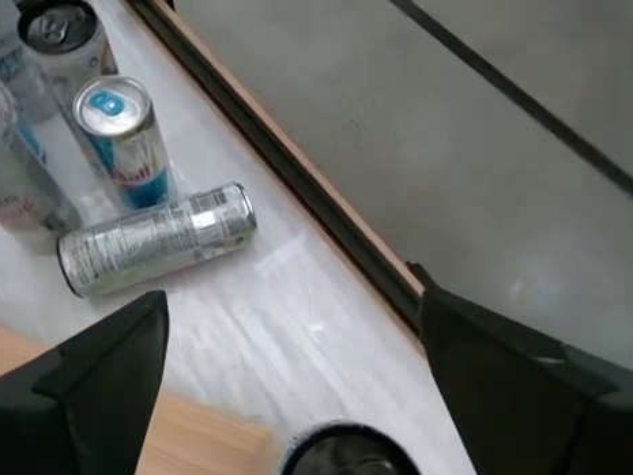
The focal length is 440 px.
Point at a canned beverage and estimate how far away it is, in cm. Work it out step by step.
Position in the image: (116, 253)
Edges: (63, 270), (254, 211)
Apparent size = √((254 − 63)² + (270 − 211)²) = 200 px
Actual size ≈ 15.6 cm
Distance = focal length × actual size / apparent size = 440 × 15.6 / 200 = 34.3 cm
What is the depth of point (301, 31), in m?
1.648
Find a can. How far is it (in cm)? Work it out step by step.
Position in the image: (113, 110)
Edges: (101, 157), (157, 125)
Apparent size = √((157 − 101)² + (157 − 125)²) = 64 px
Actual size ≈ 4.6 cm
Distance = focal length × actual size / apparent size = 440 × 4.6 / 64 = 31.6 cm
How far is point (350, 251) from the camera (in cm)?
39.6
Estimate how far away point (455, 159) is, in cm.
143.5
